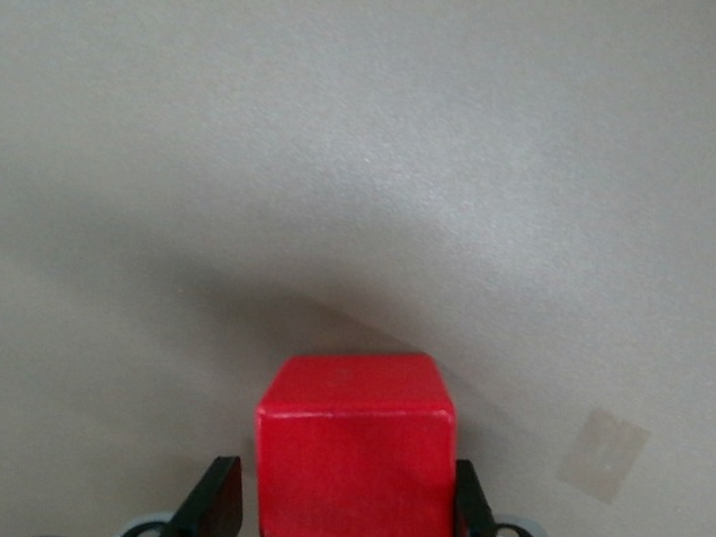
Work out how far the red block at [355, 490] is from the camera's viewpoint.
approximately 0.129 m
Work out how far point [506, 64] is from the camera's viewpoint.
approximately 0.165 m
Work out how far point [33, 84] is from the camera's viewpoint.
approximately 0.168 m
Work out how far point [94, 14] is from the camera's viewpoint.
approximately 0.166 m
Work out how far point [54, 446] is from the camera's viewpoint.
approximately 0.178 m
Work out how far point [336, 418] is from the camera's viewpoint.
approximately 0.128 m
